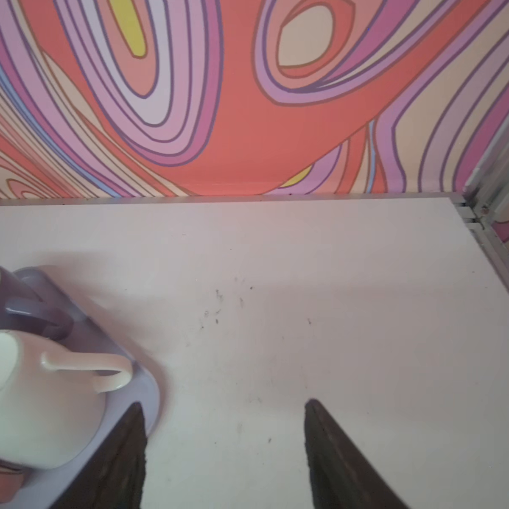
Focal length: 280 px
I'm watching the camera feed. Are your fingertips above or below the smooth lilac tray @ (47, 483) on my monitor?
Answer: Above.
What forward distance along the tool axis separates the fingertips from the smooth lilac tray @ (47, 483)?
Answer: 6.8 cm.
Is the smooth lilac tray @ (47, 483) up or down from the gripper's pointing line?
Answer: Down.
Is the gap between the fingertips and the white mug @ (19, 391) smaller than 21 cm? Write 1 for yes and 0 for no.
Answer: 1
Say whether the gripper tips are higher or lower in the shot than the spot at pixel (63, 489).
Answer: Higher.
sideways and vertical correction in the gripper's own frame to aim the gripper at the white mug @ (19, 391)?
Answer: Left by 12.5 cm, then down by 6.7 cm.
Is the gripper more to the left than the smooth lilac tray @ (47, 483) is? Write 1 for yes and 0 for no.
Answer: 0
